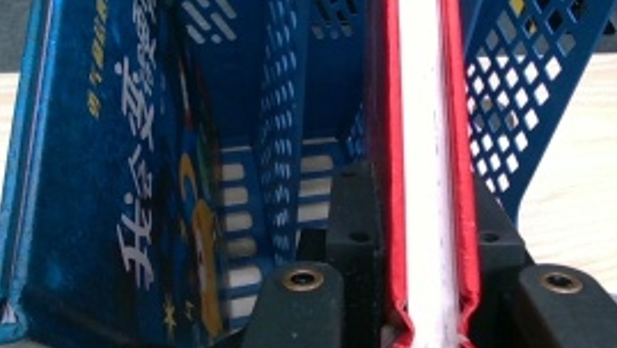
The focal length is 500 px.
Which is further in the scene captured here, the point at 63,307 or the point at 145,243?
the point at 145,243

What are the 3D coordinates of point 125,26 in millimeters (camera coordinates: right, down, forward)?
(-65, -53, 185)

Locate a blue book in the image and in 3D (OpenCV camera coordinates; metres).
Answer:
(122,136), at (-0.059, -0.012, 0.167)

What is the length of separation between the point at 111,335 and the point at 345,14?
0.264m

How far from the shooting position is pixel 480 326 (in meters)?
0.079

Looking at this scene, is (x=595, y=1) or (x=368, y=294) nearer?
(x=368, y=294)

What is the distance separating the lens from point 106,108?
0.513 ft

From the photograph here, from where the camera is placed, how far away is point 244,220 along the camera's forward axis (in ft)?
1.398

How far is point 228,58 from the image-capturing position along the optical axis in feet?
1.168

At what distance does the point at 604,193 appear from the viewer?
490mm

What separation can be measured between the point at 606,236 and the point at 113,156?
47.4 cm

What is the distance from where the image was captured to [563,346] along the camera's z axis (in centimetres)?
5.7

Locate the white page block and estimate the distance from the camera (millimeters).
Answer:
(425,124), 83 millimeters

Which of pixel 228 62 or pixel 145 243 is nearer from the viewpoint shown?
pixel 145 243

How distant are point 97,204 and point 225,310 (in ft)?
0.758

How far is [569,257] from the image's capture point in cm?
44.9

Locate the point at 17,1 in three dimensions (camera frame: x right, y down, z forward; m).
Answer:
(-0.712, -0.426, 1.307)

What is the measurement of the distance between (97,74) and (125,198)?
38 mm

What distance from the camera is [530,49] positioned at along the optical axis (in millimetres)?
311
